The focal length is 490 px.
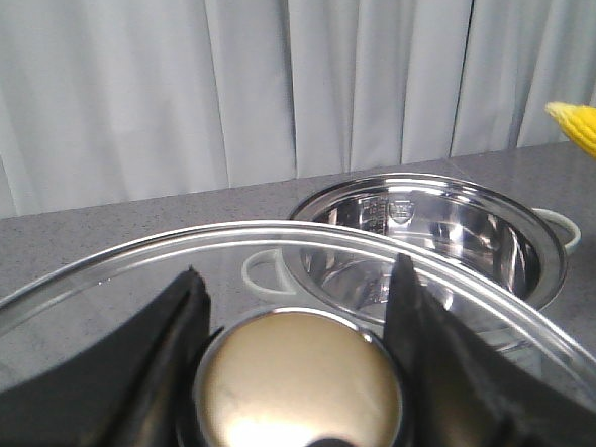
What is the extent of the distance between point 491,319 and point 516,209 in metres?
0.310

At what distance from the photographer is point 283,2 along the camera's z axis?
0.679 m

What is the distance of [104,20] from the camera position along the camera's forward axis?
64.5 cm

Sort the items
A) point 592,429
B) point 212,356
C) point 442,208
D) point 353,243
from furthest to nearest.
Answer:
point 442,208
point 353,243
point 212,356
point 592,429

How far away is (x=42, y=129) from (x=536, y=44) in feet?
2.539

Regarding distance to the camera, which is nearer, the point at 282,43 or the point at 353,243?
the point at 353,243

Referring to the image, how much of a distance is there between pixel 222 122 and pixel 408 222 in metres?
0.352

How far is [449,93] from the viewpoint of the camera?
809 millimetres

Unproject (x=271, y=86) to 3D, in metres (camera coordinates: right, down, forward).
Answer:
(-0.040, -0.206, 0.734)

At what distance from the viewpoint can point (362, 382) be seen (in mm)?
95

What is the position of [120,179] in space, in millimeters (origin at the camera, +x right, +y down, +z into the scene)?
(-272, -69, 766)

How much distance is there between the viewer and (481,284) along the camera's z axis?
0.608 ft

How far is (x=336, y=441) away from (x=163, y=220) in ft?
2.230

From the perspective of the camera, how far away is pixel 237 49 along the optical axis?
2.264ft

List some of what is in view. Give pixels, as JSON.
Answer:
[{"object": "pot side handle", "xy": [268, 272]}, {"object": "glass lid", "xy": [106, 272]}]

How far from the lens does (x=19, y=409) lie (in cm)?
6.7

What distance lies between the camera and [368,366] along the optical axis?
9.8 centimetres

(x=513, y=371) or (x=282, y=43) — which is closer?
(x=513, y=371)
